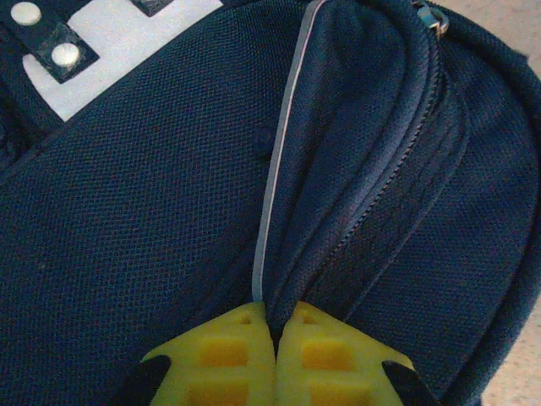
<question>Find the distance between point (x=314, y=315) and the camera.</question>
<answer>8.1 centimeters</answer>
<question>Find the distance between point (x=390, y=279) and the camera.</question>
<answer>10.5 centimeters</answer>
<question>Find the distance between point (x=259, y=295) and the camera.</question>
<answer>9.0 centimeters</answer>
